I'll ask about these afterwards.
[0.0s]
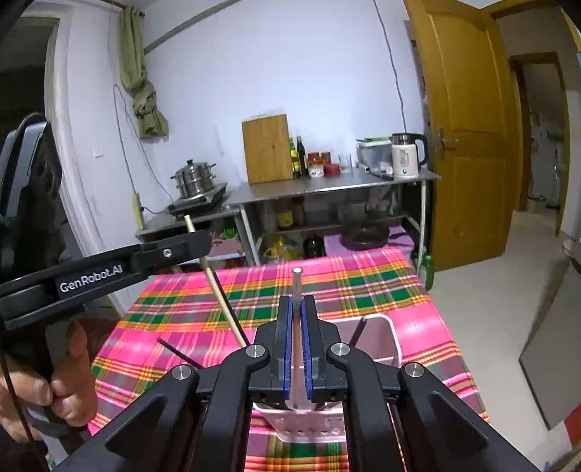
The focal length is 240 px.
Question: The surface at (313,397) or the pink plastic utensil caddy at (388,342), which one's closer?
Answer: surface at (313,397)

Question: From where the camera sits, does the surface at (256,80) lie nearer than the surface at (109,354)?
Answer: No

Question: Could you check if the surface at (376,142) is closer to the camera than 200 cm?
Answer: Yes

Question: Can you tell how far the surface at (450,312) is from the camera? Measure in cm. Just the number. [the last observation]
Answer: 111.9

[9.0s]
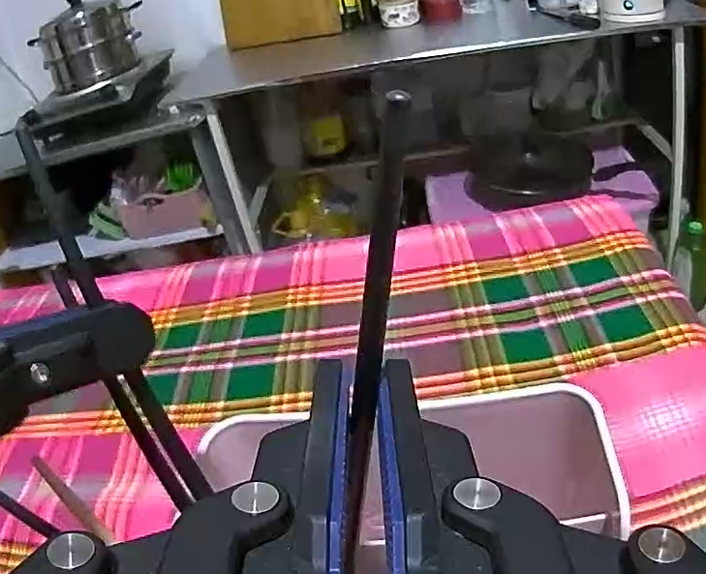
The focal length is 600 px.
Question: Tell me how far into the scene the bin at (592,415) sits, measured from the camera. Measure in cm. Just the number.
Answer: 19.8

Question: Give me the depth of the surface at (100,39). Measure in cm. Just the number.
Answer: 122.0

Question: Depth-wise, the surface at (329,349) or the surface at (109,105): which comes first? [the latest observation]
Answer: surface at (329,349)

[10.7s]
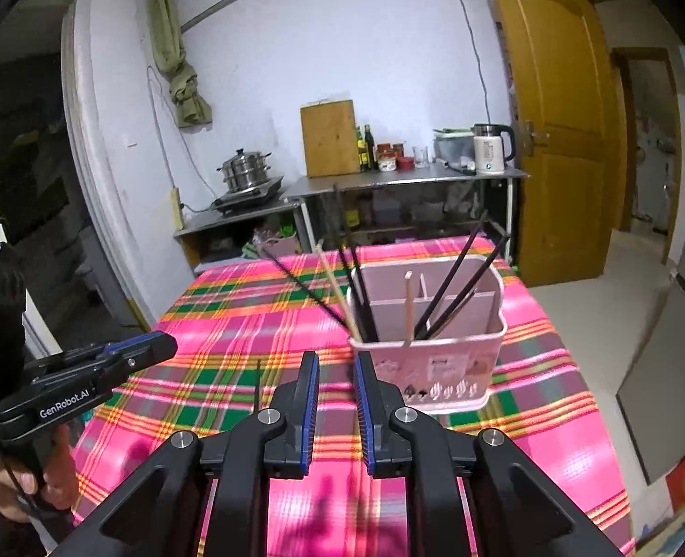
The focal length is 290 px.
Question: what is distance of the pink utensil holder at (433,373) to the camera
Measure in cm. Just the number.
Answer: 25.6

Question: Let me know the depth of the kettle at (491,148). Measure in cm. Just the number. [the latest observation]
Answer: 106.6

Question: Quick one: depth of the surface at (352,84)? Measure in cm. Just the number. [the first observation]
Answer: 132.8

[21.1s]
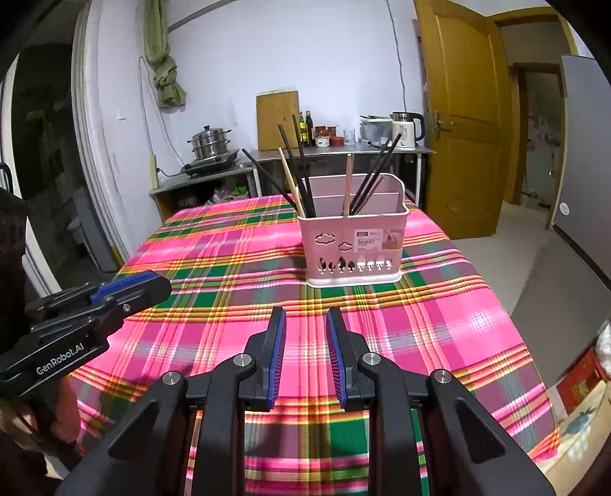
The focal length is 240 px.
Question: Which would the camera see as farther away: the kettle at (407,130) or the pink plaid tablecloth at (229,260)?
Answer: kettle

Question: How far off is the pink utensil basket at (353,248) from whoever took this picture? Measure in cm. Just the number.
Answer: 31.4

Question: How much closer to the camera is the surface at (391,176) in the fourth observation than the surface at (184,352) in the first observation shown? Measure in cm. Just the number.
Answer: 6.1

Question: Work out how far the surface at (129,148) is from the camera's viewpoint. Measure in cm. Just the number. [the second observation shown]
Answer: 131.2

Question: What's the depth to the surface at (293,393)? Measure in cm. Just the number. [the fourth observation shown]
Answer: 21.4

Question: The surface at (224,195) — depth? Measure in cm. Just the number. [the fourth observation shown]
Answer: 140.3

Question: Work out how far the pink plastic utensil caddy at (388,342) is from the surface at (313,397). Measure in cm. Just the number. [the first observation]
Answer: 19.4

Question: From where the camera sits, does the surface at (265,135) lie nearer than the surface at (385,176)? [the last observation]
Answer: No

